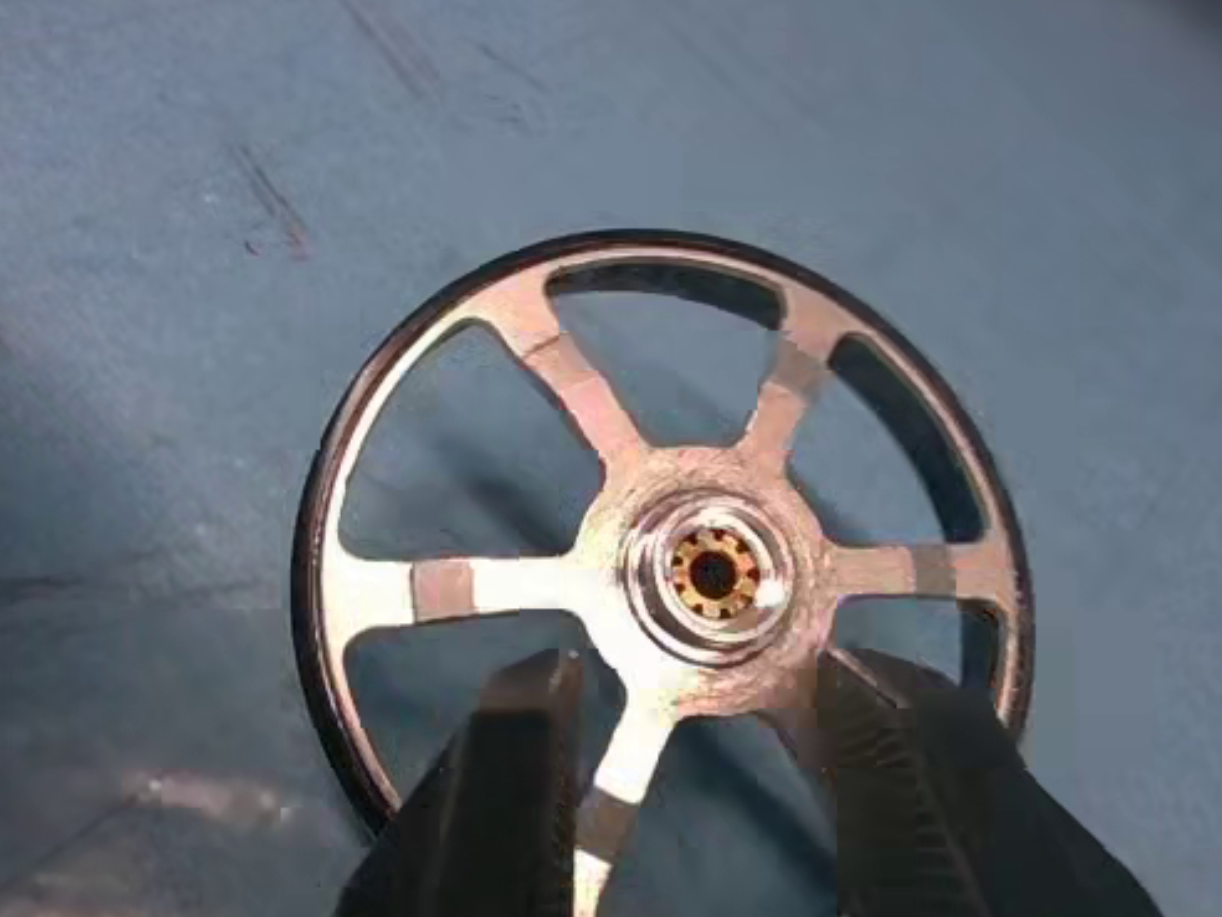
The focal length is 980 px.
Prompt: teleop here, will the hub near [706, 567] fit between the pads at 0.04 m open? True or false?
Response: True.

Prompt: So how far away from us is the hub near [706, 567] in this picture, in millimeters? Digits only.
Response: 103

